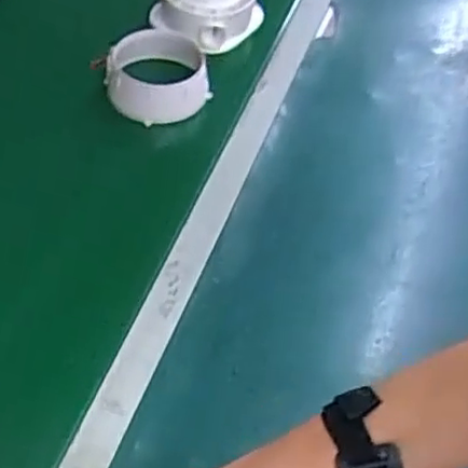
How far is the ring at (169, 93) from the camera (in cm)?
91.6
